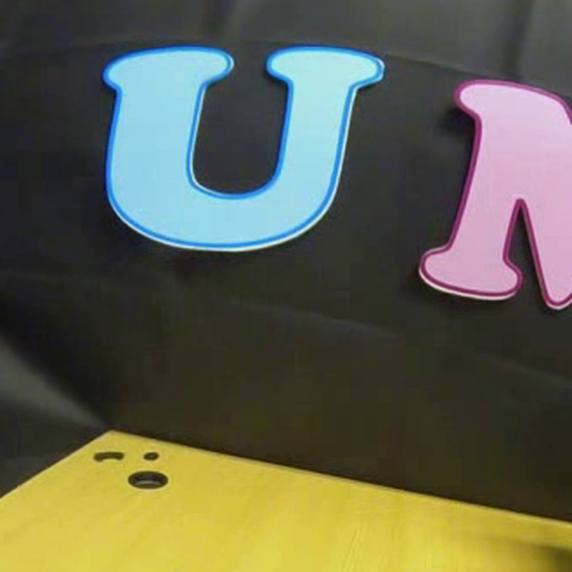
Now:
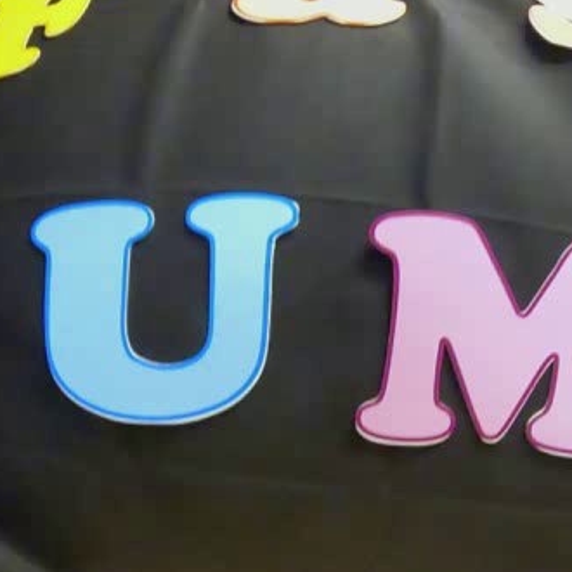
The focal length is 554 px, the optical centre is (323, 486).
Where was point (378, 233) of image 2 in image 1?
[464, 95]
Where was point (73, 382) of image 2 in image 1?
[130, 207]
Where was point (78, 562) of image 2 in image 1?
[111, 397]
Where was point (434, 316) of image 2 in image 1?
[512, 178]
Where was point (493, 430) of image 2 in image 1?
[559, 297]
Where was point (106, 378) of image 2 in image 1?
[165, 205]
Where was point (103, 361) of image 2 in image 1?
[164, 189]
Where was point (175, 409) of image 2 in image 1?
[234, 238]
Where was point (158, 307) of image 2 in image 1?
[227, 143]
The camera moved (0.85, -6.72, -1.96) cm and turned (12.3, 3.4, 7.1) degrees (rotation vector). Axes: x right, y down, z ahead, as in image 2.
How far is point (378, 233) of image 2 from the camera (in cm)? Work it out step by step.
Same point in image 1: (464, 95)
Lens distortion: too large to triangulate
Estimated depth ≈ 57.5 cm
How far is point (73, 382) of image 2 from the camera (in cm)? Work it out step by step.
Same point in image 1: (130, 207)
Lens distortion: too large to triangulate
Estimated depth ≈ 63.6 cm
